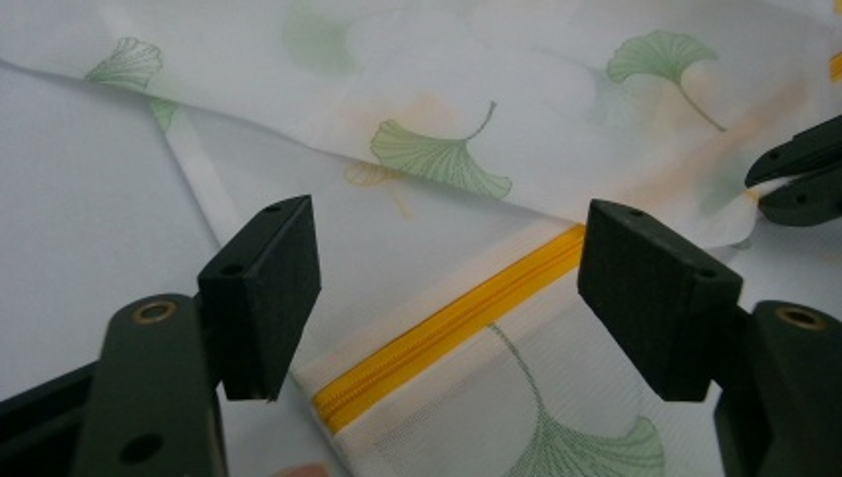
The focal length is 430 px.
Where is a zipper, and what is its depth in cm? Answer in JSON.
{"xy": [447, 322], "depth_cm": 13.7}
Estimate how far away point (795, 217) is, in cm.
15.3
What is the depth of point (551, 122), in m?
0.19
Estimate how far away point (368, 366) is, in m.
0.13
